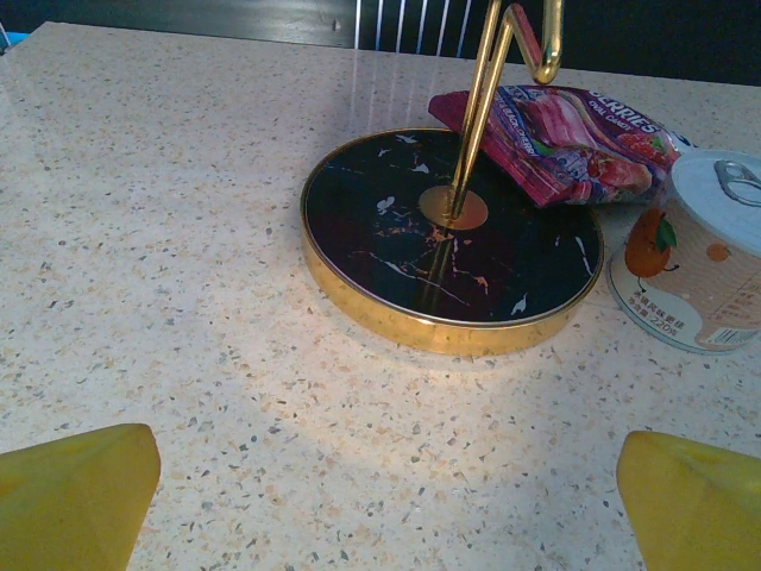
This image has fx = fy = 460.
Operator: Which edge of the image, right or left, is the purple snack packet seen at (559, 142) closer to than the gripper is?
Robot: right
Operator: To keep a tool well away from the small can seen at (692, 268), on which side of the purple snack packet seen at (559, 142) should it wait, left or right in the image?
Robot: left
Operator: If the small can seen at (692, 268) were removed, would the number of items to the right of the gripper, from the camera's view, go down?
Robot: yes
